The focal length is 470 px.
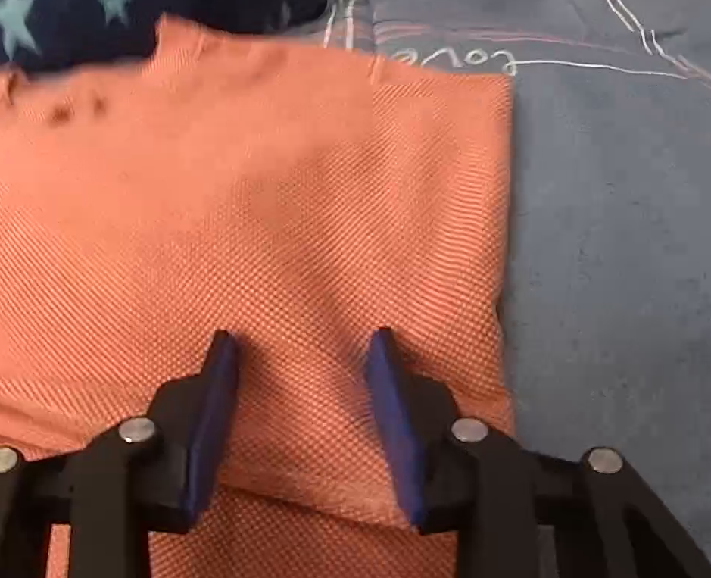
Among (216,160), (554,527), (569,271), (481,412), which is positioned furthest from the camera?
(216,160)

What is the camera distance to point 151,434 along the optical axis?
0.074 metres

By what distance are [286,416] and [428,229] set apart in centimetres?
6.4

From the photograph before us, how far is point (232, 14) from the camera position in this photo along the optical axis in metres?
0.204

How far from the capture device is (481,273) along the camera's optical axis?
4.63 inches

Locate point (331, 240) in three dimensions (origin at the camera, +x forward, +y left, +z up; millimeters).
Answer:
(130, 7, 14)

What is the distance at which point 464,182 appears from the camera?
0.138 metres

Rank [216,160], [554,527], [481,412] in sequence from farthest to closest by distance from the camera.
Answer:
[216,160] → [481,412] → [554,527]

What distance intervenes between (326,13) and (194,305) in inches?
11.20

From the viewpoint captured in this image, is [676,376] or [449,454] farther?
[676,376]

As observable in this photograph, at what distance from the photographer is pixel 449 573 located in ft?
0.276

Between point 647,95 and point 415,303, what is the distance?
0.164 metres

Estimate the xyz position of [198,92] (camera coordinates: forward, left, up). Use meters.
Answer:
(0.174, 0.065, 0.081)

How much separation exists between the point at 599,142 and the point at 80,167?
19.8 cm

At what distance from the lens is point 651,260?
0.125 m

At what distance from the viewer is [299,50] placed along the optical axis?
180 mm

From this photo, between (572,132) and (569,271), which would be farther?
(572,132)

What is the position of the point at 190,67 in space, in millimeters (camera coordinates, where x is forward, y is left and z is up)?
(179, 72, 97)

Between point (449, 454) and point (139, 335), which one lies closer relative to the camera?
point (449, 454)

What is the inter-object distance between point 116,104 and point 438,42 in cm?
15.7

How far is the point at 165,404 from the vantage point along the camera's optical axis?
0.277ft

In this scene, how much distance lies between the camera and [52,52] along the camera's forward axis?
20.5cm

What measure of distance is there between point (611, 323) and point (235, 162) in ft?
0.416
